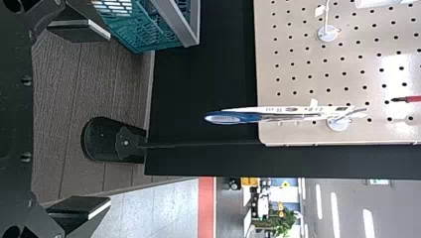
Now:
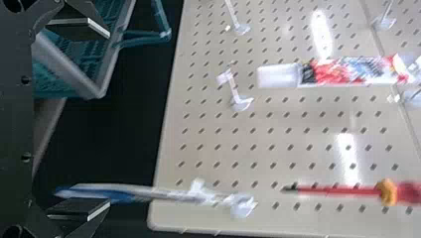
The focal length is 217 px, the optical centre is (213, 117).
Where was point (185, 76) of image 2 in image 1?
[268, 15]
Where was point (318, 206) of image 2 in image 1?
[410, 118]
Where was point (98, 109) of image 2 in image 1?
[187, 56]
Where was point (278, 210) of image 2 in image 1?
[373, 123]
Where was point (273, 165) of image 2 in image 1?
[366, 87]
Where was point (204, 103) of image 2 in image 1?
[290, 39]
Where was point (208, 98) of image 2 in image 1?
[294, 33]
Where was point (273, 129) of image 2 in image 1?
[363, 55]
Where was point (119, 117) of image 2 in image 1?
[208, 61]
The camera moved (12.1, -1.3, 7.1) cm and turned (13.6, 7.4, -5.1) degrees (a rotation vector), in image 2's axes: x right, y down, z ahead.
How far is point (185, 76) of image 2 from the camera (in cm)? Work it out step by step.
In image 1: (268, 15)
Lens distortion: small
With the camera's turn undone = (268, 15) rotated by (-13.6, -7.4, 5.1) degrees = (242, 78)
Parallax in x = 242 - 185 = 57 px
Pixels from centre = 242 - 213 = 29 px
Depth = (focal length * move right - pixels from centre * move ahead) / parallax = (217 * 12.1 - 29 * 7.1) / 57 = (2625.7 - 205.9) / 57 = 2419.8 / 57 = 42.5 cm
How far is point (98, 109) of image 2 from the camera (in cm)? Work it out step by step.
In image 1: (187, 56)
Lens distortion: small
With the camera's turn undone = (187, 56) rotated by (-13.6, -7.4, 5.1) degrees = (163, 105)
Parallax in x = 163 - 98 = 65 px
Pixels from centre = 163 - 213 = -50 px
Depth = (focal length * move right - pixels from centre * move ahead) / parallax = (217 * 12.1 - (-50) * 7.1) / 65 = (2625.7 - (-355)) / 65 = 2980.7 / 65 = 45.9 cm
